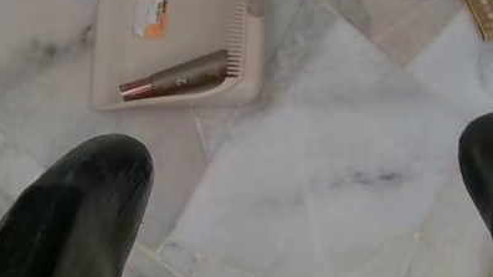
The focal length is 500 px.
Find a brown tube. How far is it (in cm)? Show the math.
Pixel: (205, 71)
Endpoints: (124, 99), (226, 64)
Size in the image = √((226 − 124)² + (99 − 64)²) = 108 px
True size ≈ 15.9 cm
Depth = focal length × true size ÷ size in the image = 500 × 15.9 ÷ 108 = 73.6 cm
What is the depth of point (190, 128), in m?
0.756
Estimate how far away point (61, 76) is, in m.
0.757
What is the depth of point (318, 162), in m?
0.763
